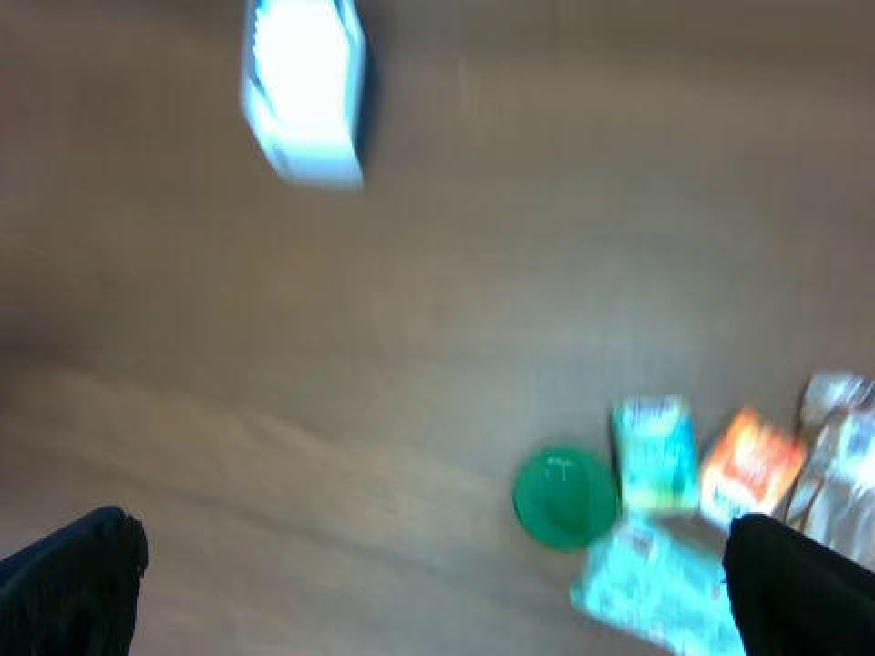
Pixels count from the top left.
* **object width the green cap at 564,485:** 6.2cm.
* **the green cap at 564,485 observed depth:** 36.5cm.
